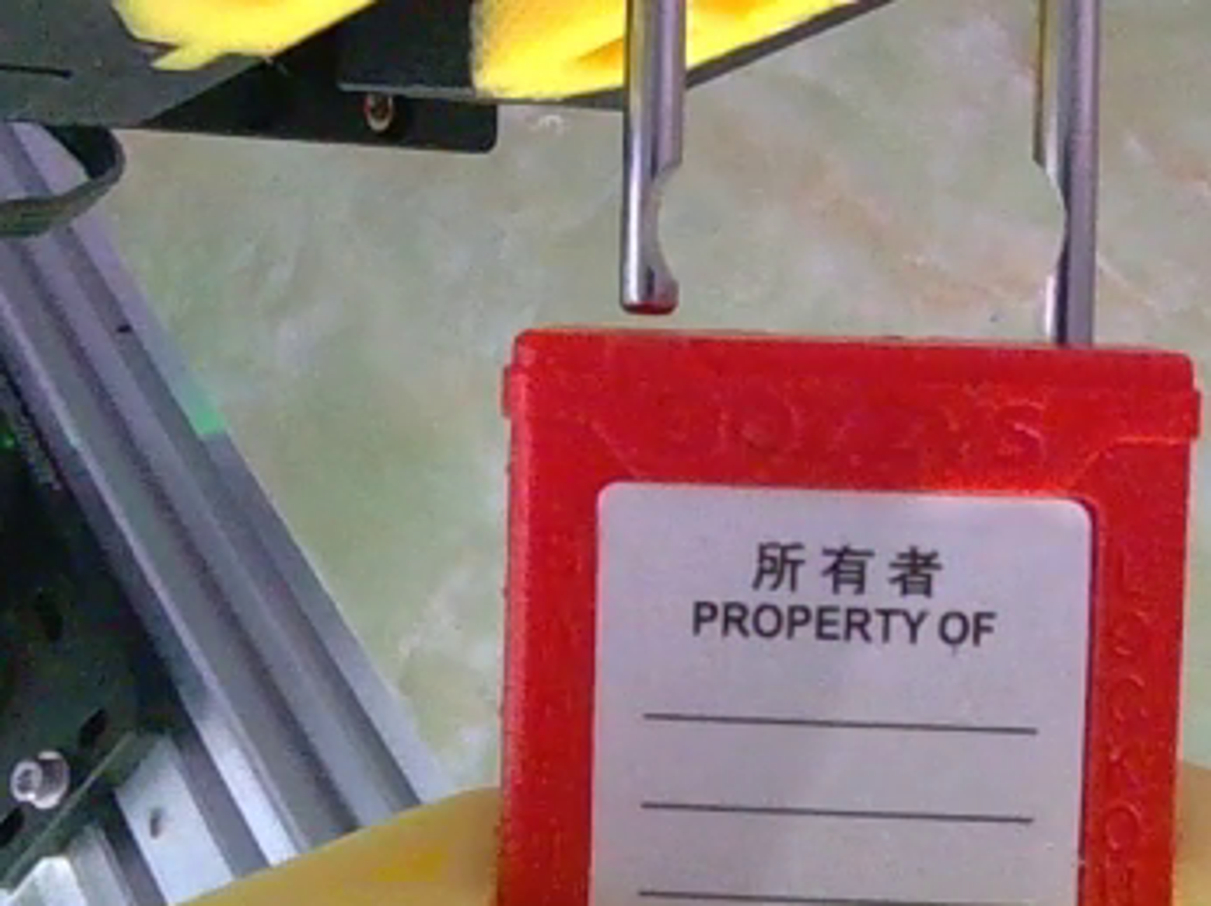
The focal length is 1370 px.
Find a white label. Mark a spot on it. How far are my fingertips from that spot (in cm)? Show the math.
Where the fingertips would meet: pixel (826, 858), depth ≈ 9.3 cm
White label: pixel (841, 673), depth ≈ 7.5 cm
Ahead = object depth - fingertip depth = 7.5 - 9.3 = -1.8 cm
Right of the fingertips ≈ 0.1 cm
Down from the fingertips ≈ -1.7 cm
Distance = √(ahead² + right² + down²) = √((-1.8)² + 0.1² + (-1.7)²) = 2.5 cm
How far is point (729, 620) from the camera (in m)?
0.07
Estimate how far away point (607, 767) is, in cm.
7.5
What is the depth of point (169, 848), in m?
0.32
